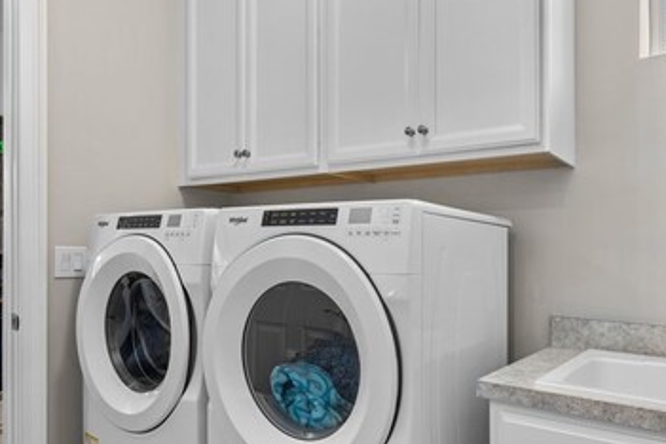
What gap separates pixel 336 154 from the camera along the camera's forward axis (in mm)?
1931

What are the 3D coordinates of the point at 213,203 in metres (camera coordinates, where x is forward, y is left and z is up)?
(2.64, 0.55, 0.07)

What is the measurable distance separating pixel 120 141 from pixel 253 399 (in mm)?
1313

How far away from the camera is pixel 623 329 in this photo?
5.16ft

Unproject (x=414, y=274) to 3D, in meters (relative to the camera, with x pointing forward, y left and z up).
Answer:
(1.19, -0.18, -0.12)

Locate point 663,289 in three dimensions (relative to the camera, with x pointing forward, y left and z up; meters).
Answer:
(1.53, -0.97, -0.20)

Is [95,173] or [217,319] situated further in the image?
[95,173]

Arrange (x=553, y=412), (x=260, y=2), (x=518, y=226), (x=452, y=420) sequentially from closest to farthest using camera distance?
1. (x=553, y=412)
2. (x=452, y=420)
3. (x=518, y=226)
4. (x=260, y=2)

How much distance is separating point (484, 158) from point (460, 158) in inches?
3.0

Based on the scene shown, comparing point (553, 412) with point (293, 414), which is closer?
point (553, 412)

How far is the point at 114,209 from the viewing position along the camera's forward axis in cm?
227

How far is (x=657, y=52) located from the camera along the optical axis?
5.56ft

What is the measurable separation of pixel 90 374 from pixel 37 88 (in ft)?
3.28

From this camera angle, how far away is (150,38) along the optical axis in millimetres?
2433

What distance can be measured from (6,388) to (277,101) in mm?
1381

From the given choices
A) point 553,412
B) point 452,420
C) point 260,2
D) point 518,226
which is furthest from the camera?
point 260,2

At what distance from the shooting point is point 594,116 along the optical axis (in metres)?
1.71

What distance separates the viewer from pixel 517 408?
1.13 m

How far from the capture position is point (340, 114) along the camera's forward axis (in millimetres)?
1929

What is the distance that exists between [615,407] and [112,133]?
2019 millimetres

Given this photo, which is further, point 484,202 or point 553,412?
point 484,202

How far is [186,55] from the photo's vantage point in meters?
2.47

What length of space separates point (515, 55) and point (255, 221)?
86cm
